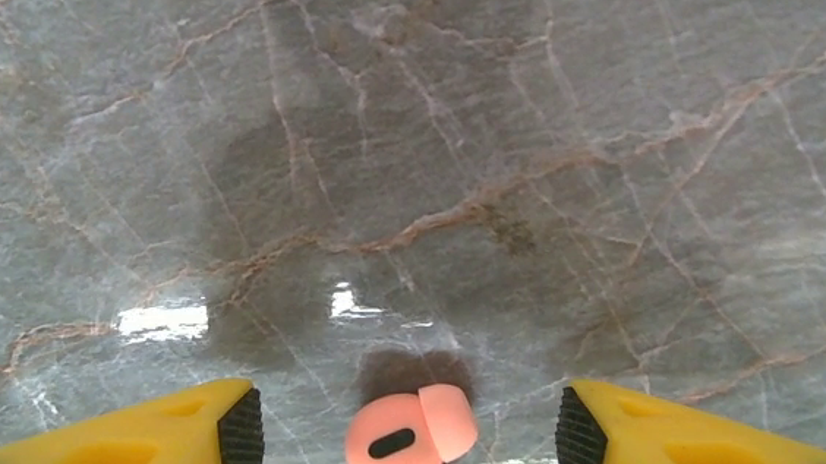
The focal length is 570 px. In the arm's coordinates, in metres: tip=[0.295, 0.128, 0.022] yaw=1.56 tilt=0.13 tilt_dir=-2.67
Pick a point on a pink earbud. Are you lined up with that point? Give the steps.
Pink earbud: at (409, 441)
Spot straight below the gripper: (410, 397)
Offset right in the image ≈ 0.000 m
Offset up in the image ≈ -0.005 m
Image right, in the arm's axes = (cos(yaw), sin(yaw)) = (cos(1.56), sin(1.56)) = (0.011, 1.000)
Image up, in the arm's axes = (-sin(yaw), cos(yaw)) = (-1.000, 0.011)
Move = offset right × image right + offset up × image up = 0.000 × (0.011, 1.000) + (-0.005) × (-1.000, 0.011) = (0.005, 0.000) m
Goal = tip + move = (0.295, 0.128) + (0.005, 0.000) = (0.300, 0.128) m
Length of the move = √(0.005² + 0.000²) = 0.005 m
Lined up (within 0.02 m)? 0.005 < 0.02, so yes
